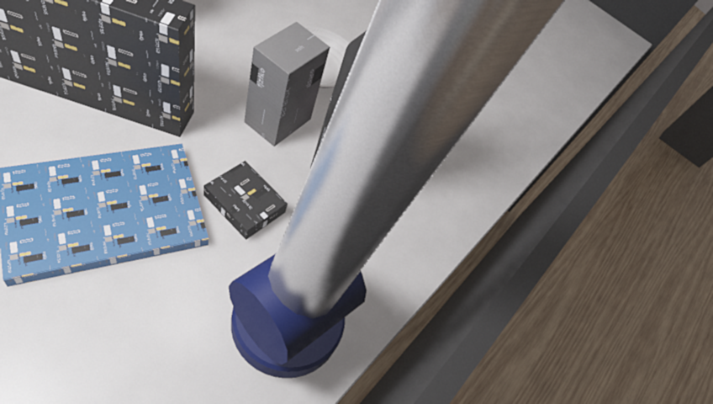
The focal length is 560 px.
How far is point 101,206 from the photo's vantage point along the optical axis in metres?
0.710

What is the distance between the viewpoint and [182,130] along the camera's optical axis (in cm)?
81.6

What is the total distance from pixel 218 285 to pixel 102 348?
0.488ft

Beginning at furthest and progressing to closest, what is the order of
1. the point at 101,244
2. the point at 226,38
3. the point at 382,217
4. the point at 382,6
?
the point at 226,38 > the point at 101,244 > the point at 382,217 > the point at 382,6

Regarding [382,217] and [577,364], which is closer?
[382,217]

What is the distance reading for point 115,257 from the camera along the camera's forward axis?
68.0 cm

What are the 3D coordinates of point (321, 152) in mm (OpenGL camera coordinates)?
(-24, 34, -390)

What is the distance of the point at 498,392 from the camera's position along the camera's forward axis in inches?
59.46

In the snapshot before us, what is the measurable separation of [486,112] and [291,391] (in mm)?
615

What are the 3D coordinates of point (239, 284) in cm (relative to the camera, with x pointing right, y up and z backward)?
(-12.3, -8.6, -58.4)

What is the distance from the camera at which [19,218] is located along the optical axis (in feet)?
2.215

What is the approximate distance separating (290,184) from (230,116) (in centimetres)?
15.1

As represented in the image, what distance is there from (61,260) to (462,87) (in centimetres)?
56.8

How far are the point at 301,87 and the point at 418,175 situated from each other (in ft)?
1.553

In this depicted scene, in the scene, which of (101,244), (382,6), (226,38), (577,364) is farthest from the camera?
(577,364)

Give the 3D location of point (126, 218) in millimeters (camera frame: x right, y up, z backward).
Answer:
(-293, -21, -710)

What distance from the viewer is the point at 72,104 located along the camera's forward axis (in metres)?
0.806

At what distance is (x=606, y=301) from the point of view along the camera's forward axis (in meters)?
1.769

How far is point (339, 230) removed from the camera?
418 mm

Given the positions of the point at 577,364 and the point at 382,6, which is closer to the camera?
the point at 382,6

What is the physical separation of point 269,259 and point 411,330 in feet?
3.308

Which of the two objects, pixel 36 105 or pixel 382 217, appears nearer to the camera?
pixel 382 217

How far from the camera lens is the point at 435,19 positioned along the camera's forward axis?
0.827 ft
